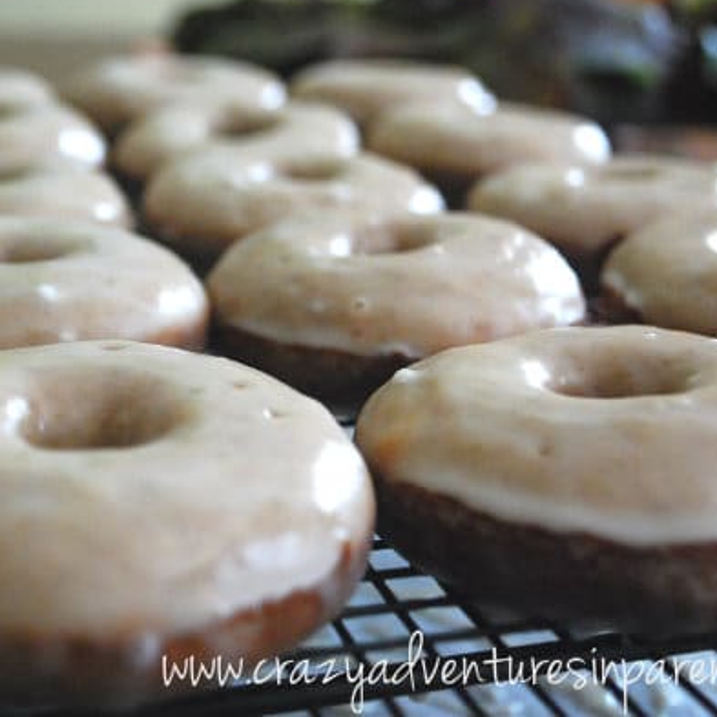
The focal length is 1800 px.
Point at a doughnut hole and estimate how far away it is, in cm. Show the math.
Position in the image: (95, 411)
Edges: (8, 413), (179, 407)
Size in pixels = √((179 − 8)² + (413 − 407)²) = 171 px
Physical size ≈ 2.6 cm
Depth = focal length × physical size / size in pixels = 1800 × 2.6 / 171 = 27.4 cm
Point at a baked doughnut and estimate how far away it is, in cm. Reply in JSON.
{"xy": [77, 522], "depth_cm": 23.3}
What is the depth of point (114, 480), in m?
0.240
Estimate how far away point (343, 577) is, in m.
0.247
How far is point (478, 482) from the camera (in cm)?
25.8
